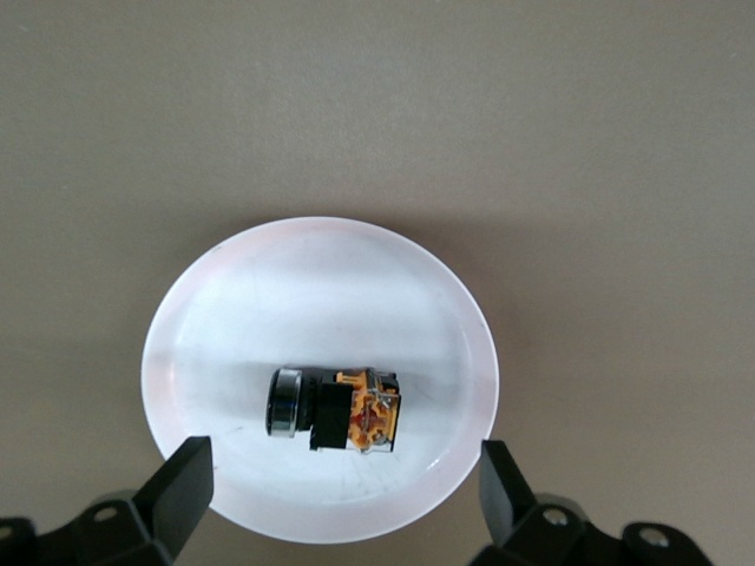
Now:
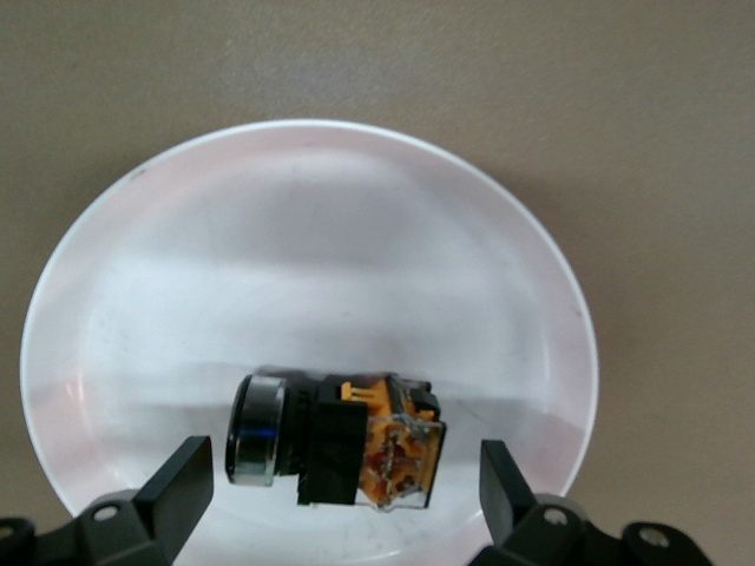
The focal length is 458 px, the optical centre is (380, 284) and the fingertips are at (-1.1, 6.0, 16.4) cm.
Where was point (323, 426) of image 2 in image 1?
[325, 400]
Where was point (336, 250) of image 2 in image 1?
[332, 289]
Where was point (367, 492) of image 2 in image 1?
[353, 440]
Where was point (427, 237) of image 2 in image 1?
[389, 279]
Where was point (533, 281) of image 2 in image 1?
[456, 305]
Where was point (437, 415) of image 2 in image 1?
[397, 391]
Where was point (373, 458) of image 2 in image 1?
[356, 417]
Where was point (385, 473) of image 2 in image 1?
[364, 428]
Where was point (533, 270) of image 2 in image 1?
[455, 299]
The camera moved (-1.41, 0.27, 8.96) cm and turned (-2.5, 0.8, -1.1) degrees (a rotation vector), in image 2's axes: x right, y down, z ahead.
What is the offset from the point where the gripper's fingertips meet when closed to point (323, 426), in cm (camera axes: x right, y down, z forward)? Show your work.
Same point in image 1: (325, 400)
Lens distortion: small
Without the rotation = (325, 400) rotated by (2.5, -0.8, 1.1) degrees = (317, 378)
Shift in y = 378 - 426 = -48 px
Pixels from centre = 378 - 284 = 94 px
Depth = (focal length * move down - pixels from centre * move ahead) / shift = (458 * 0.27 - 94 * 8.96) / (-48) = (123.66 - 842.24) / (-48) = -718.58 / (-48) = 15.0 cm
Right of the camera = (x - centre x) * depth / focal length = (323 - 380) * 15.0 / 458 = -1.9 cm
Down from the camera = (y - centre y) * depth / focal length = (426 - 284) * 15.0 / 458 = 4.7 cm
From the fingertips = (right, down, depth) - fingertips = (-1.9, 4.7, 15.0) - (-1.1, 6.0, 16.4) = (-0.8, -1.3, -1.4) cm
Would closing now pinch that exact spot? maybe
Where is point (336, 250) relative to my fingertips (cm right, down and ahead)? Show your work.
Same point in image 1: (332, 289)
Lens distortion: small
Without the rotation = (332, 289) rotated by (2.5, -0.8, 1.1) degrees = (326, 268)
Shift in y = 268 - 250 = 18 px
Pixels from centre = 268 - 284 = -16 px
Depth = (focal length * move down - pixels from centre * move ahead) / shift = (458 * 0.27 - (-16) * 8.96) / 18 = (123.66 - (-143.36)) / 18 = 267.02 / 18 = 14.8 cm
Right of the camera = (x - centre x) * depth / focal length = (336 - 380) * 14.8 / 458 = -1.4 cm
Down from the camera = (y - centre y) * depth / focal length = (250 - 284) * 14.8 / 458 = -1.1 cm
From the fingertips = (right, down, depth) - fingertips = (-1.4, -1.1, 14.8) - (-1.1, 6.0, 16.4) = (-0.3, -7.1, -1.6) cm
Would closing now pinch that exact spot? no
